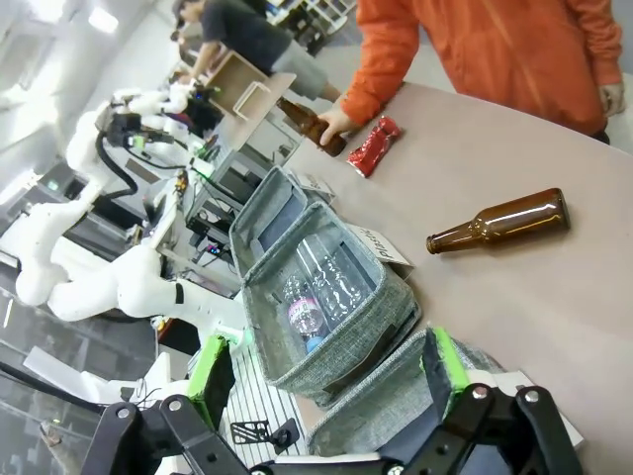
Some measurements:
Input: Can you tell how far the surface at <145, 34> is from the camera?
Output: 4.18 m from the camera.
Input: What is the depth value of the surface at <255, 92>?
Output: About 2.38 m.
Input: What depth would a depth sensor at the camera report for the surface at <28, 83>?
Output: Somewhere near 2.81 m.
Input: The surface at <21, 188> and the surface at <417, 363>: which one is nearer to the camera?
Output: I'd say the surface at <417, 363>.
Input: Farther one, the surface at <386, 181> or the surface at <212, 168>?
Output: The surface at <212, 168> is the more distant one.
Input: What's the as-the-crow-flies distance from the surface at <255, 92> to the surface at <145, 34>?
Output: Estimated: 3.38 m.
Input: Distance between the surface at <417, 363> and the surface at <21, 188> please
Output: Approximately 5.23 m.
